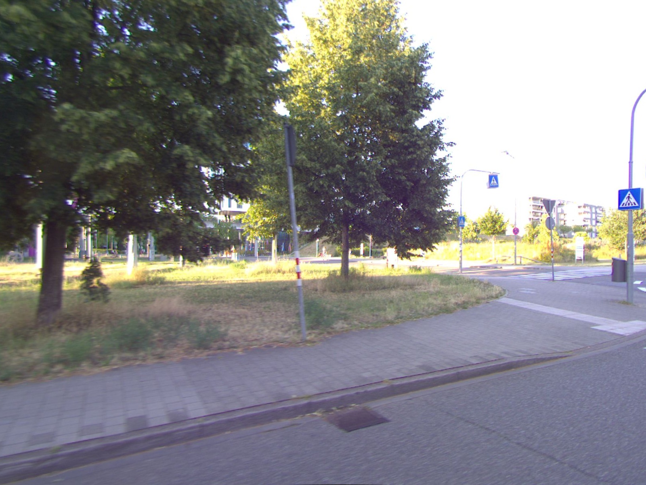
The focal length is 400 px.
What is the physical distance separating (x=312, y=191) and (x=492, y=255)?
1166 inches

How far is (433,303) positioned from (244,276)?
1053 cm

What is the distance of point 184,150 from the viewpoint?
4888 mm

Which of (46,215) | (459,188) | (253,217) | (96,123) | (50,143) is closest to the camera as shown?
(96,123)

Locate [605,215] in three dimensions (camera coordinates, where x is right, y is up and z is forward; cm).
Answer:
(3291, 303, 4472)

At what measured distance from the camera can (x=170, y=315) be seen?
766 centimetres

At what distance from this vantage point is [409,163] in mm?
12339

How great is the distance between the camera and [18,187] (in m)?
5.74

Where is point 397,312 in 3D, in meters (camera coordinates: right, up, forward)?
(1.55, -1.38, 8.09)

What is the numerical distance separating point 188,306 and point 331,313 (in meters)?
3.63

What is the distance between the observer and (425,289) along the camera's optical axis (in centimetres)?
1218

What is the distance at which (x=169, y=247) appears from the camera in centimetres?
753

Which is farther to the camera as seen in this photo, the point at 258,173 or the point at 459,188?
the point at 459,188

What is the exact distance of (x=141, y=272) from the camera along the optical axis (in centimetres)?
1568

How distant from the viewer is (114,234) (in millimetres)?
6411

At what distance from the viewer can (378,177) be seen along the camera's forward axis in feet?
42.6

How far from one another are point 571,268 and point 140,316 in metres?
24.2

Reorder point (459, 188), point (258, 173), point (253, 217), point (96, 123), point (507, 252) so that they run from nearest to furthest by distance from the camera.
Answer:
point (96, 123) < point (258, 173) < point (253, 217) < point (459, 188) < point (507, 252)

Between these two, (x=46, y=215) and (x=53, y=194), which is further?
(x=46, y=215)

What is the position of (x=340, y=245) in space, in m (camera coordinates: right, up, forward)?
(0.67, -0.10, 14.29)

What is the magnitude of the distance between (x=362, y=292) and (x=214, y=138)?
7.57m

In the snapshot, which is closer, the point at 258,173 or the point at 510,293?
the point at 258,173

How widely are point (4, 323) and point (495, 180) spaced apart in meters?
24.7
